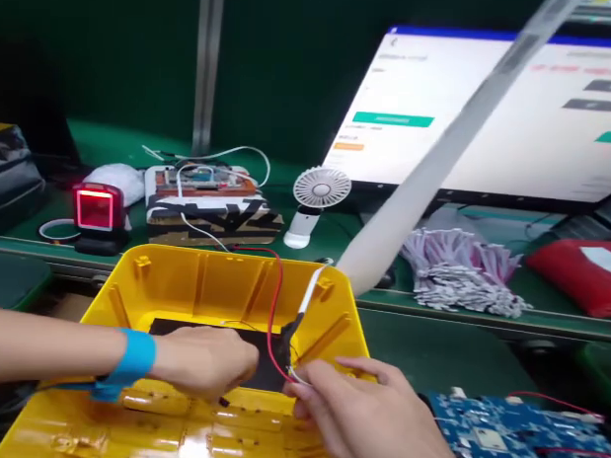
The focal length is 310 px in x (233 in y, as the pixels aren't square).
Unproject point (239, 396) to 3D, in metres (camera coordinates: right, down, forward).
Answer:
(-0.069, 0.261, 0.329)

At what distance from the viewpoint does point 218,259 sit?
1.103 feet

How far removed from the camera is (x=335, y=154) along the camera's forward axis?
0.656m

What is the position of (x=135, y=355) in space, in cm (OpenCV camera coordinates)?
(-9.0, 9.2, 14.3)

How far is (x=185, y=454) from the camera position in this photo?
0.815 feet

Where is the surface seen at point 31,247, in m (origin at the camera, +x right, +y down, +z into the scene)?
(-0.475, 0.030, 0.443)

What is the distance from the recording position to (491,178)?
0.772 meters

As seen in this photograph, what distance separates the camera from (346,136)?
0.639 m

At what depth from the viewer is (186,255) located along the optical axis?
32.6cm

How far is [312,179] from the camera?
22.45 inches

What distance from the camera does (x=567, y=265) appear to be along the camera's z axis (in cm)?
69.9

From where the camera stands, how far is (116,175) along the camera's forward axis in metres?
0.616

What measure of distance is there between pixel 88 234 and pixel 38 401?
36.6 cm
